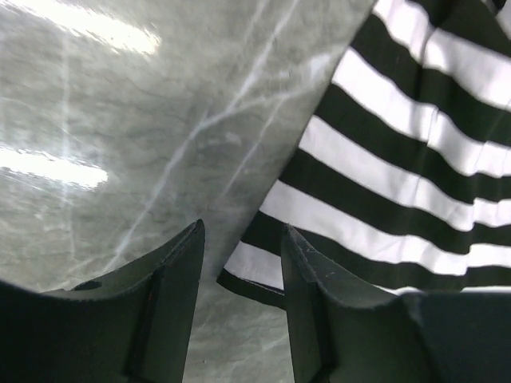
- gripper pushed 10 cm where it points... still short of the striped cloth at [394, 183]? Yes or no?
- No
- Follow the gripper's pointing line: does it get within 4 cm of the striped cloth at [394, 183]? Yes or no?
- No
